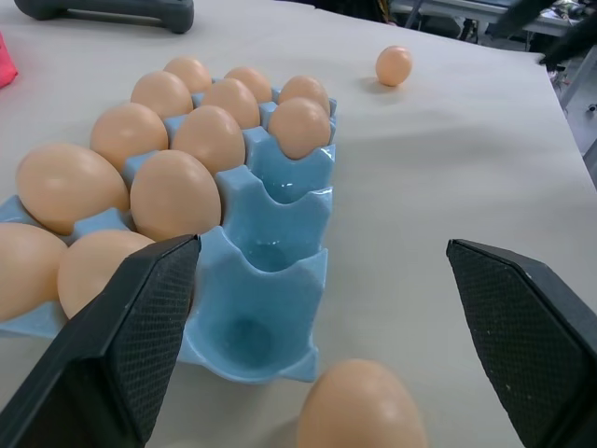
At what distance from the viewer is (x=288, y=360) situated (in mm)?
119

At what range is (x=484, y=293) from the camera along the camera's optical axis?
8.3 centimetres

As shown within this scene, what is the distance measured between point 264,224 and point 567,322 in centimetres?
13.7

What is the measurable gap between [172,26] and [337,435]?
0.505m

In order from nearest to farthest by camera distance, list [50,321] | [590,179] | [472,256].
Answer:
[472,256] < [50,321] < [590,179]

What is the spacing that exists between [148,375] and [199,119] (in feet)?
0.510

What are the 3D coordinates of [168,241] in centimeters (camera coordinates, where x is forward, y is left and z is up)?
(9.4, 3.3, -0.4)

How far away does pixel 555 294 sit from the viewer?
66 mm

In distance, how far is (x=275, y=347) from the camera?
13.9 cm

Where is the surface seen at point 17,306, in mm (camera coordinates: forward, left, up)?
(120, 92, -27)

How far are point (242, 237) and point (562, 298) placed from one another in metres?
0.133

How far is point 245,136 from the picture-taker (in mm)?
217

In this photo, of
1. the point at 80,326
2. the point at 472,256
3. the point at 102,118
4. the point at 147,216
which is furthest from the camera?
the point at 102,118

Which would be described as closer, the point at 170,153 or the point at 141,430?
the point at 141,430

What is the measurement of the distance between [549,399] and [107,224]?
15.5 centimetres

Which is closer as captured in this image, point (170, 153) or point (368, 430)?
point (368, 430)

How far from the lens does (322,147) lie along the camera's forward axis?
0.220m

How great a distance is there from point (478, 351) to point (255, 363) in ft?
0.249

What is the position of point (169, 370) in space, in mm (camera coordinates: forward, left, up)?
(80, 28, -32)

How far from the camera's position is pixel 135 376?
0.209 ft

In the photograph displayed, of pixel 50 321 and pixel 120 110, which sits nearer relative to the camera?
pixel 50 321

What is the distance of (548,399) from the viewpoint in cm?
6.3

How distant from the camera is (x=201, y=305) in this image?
0.132m
